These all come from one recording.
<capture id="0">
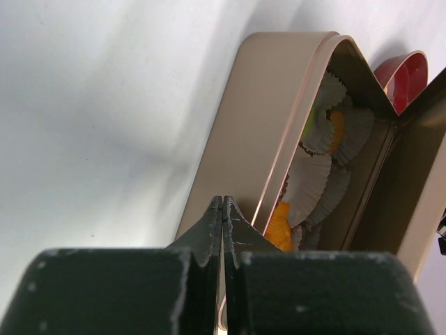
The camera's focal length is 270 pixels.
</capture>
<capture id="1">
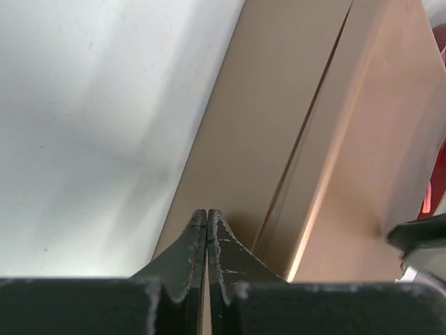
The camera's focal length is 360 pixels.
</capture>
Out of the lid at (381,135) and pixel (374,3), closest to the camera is pixel (374,3).
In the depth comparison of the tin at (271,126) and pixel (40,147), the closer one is pixel (40,147).
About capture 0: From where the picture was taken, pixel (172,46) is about 13.4 cm away.
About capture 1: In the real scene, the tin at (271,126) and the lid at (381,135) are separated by 5.2 cm, point to point.
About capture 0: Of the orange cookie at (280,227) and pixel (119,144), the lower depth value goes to pixel (119,144).
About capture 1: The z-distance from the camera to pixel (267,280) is 8.3 cm.
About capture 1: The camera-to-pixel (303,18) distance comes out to 14.4 cm.
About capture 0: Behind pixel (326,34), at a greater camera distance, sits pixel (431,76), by 40.9 cm.
